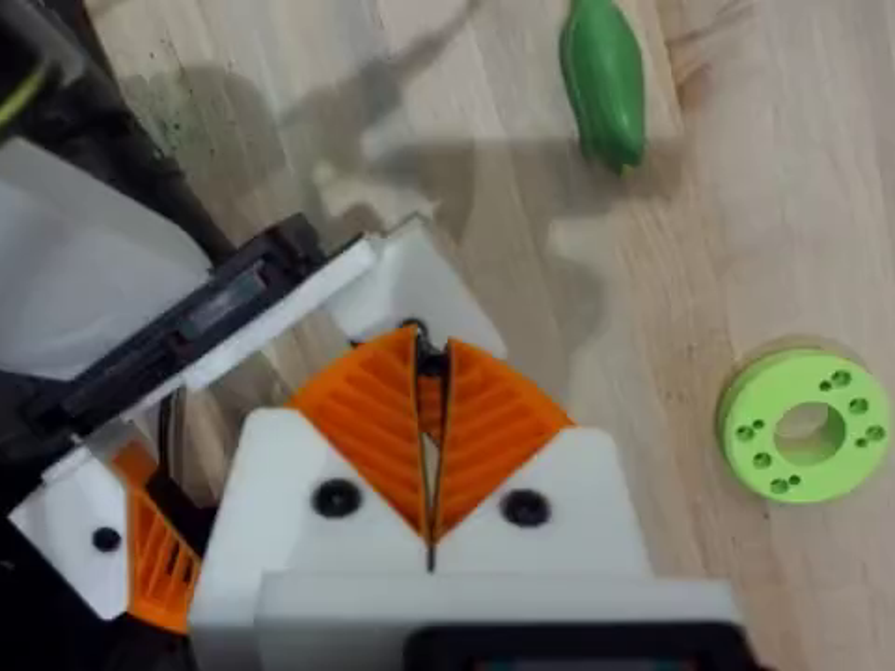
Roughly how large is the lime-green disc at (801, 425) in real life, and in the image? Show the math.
Real span ≈ 8.9 cm
Edge pixels: (718, 425), (890, 425)
Span in pixels = 890 - 718 = 172 px
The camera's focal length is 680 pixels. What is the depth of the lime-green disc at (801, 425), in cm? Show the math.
Depth = focal length × real span / span in pixels = 680 × 8.9 / 172 = 35.2 cm
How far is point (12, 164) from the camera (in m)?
0.14
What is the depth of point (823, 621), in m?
0.42
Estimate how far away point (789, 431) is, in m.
0.39
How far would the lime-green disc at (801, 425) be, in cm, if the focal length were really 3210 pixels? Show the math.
Depth = focal length × real span / span in pixels = 3210 × 8.9 / 172 = 166.1 cm
